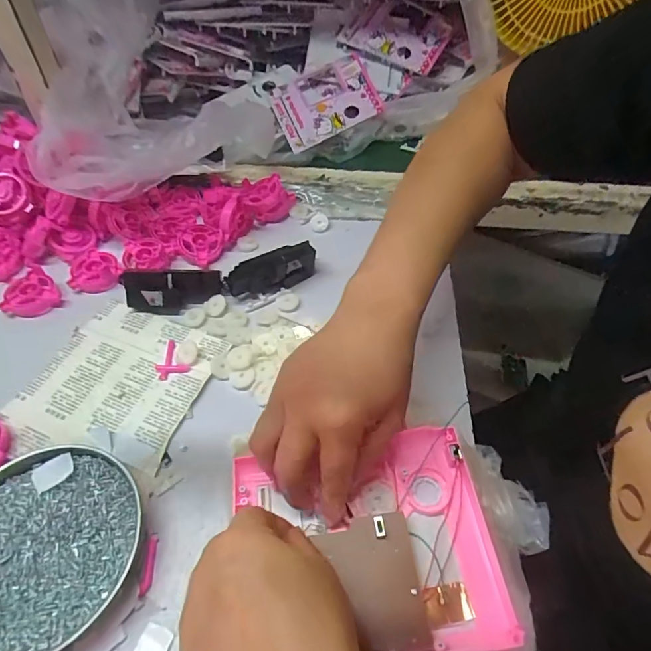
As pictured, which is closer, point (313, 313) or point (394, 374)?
point (394, 374)

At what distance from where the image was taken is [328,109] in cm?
61.7

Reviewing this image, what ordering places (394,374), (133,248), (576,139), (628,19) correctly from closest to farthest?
(394,374)
(628,19)
(576,139)
(133,248)

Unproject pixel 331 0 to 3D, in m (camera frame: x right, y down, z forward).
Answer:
(0.010, -0.494, 0.677)

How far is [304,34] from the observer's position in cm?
70.0

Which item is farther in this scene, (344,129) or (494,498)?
(344,129)

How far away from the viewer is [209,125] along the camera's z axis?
1.448 feet

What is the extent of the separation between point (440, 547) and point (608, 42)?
1.173ft

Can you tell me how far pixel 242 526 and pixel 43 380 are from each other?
0.281m

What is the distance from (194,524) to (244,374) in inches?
5.01

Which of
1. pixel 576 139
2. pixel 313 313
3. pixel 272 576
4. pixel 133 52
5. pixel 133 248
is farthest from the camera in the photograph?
pixel 133 52

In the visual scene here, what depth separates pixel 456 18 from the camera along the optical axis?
651 millimetres

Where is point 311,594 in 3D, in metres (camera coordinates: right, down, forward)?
(-0.006, 0.121, 0.200)

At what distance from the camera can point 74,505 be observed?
1.050 ft

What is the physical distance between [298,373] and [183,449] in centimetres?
15.1

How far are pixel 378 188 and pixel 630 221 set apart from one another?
32.0cm

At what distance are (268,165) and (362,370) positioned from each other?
424mm

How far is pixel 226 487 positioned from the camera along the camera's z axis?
0.343 metres

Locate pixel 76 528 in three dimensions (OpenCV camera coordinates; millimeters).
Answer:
(-177, 144, 316)

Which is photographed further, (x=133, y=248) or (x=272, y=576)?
(x=133, y=248)

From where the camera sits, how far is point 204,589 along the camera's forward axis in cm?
20.7

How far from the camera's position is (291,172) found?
23.12 inches

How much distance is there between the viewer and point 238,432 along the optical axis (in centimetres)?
37.6
